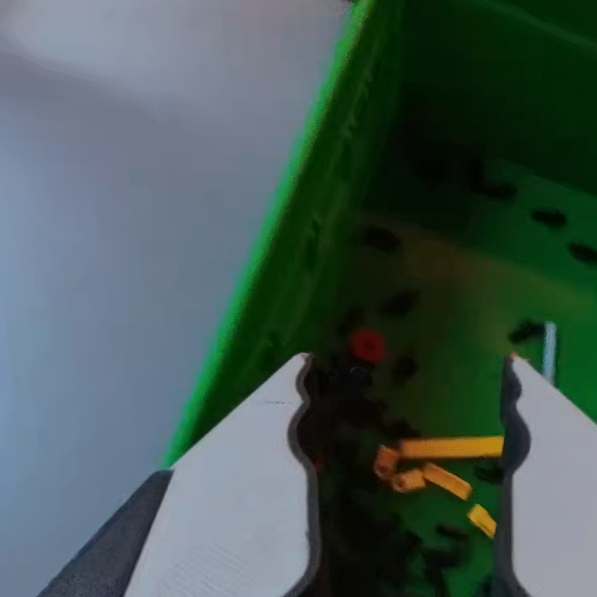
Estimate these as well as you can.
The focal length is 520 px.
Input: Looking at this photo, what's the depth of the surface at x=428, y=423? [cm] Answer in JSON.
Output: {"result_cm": 24.3}
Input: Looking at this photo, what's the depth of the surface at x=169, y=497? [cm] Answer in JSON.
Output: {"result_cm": 8.8}
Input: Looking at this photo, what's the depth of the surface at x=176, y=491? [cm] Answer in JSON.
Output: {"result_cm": 8.9}
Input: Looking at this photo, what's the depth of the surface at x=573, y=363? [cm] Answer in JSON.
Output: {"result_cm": 25.6}
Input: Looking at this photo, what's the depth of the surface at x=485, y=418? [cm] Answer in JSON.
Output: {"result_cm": 24.4}
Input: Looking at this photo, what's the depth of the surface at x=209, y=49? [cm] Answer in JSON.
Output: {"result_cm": 34.8}
